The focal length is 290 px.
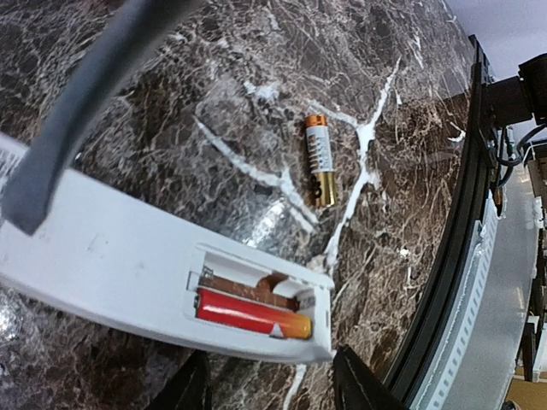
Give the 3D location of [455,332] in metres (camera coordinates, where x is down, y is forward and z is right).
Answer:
(0.111, 0.204, 0.166)

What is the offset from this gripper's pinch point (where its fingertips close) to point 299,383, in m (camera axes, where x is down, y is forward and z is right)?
(0.031, 0.030, 0.014)

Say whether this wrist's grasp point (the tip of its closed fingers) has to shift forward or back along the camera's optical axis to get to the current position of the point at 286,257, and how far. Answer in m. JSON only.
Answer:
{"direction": "forward", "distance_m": 0.032}

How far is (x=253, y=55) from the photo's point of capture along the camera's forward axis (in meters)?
0.126

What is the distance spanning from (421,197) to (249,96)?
14.2 cm

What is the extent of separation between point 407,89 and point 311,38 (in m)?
0.097

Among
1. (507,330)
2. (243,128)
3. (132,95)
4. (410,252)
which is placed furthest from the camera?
(507,330)

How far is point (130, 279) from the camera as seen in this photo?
7.1 cm

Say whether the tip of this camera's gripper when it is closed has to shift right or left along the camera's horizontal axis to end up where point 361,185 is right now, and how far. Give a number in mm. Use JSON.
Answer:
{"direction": "right", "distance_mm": 49}

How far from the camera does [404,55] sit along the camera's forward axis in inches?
8.09

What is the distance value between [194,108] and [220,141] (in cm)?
1.7

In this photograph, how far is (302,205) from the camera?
13.2cm

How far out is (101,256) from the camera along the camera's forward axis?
0.222ft

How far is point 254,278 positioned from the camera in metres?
0.098

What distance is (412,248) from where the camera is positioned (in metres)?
0.177

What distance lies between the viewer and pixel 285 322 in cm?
9.2

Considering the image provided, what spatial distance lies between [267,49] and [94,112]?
0.086 metres

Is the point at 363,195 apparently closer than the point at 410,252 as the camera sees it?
Yes

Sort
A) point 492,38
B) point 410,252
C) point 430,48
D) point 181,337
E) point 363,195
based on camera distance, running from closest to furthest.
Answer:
point 181,337
point 363,195
point 410,252
point 430,48
point 492,38

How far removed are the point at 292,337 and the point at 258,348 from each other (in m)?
0.014

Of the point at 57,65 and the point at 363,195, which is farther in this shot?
the point at 363,195

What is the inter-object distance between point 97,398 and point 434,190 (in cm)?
24.1

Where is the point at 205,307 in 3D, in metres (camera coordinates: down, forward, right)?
(0.029, 0.080, -0.017)

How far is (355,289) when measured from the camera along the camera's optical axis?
14.6 cm

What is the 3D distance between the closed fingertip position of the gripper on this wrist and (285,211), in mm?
62

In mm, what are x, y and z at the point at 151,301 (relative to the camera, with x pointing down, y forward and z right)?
(25, 72, -31)

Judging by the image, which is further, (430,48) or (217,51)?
(430,48)
